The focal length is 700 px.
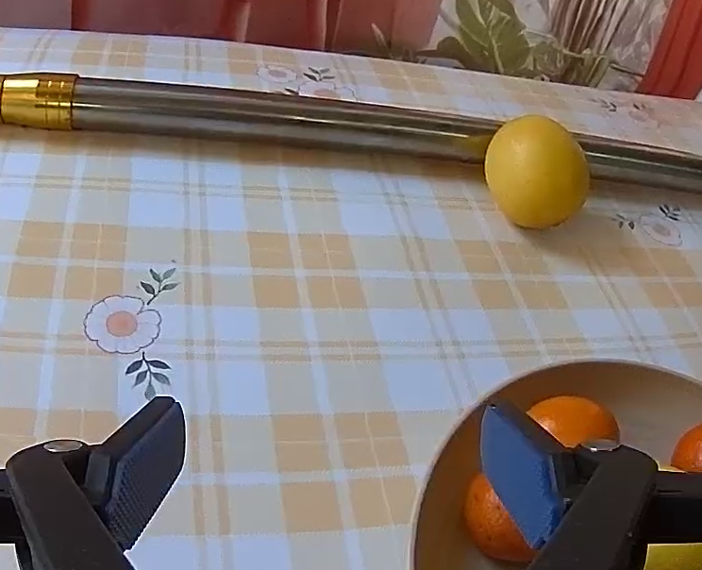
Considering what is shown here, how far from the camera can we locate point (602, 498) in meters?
0.09

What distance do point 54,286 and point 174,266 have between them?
54 millimetres

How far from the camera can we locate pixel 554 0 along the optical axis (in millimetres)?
770

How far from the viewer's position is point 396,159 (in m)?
0.40

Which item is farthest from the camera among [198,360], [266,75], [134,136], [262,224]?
[266,75]

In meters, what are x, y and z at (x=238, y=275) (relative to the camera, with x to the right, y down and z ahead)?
(-0.049, -0.004, 0.309)

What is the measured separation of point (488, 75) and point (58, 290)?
38.2 cm

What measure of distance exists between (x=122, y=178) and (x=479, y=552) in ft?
0.79

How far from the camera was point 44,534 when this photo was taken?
0.246ft

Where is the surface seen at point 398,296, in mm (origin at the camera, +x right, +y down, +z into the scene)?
(22, 5, 321)

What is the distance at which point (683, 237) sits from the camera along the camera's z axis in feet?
1.36

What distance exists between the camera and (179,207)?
0.33m

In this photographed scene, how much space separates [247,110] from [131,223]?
0.312 ft

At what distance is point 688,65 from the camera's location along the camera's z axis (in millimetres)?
827

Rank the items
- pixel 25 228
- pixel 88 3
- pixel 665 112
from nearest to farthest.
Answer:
1. pixel 25 228
2. pixel 665 112
3. pixel 88 3

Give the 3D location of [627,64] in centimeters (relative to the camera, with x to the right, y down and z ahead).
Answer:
(35.5, -27.6, 82.2)

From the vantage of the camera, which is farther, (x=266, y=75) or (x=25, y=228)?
(x=266, y=75)

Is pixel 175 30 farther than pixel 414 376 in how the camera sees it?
Yes

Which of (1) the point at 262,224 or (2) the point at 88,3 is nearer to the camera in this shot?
(1) the point at 262,224

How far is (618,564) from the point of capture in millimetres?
71

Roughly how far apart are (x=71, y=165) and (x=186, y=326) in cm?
12.1

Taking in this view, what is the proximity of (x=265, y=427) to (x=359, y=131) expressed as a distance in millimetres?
191

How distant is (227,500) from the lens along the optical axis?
0.23 m
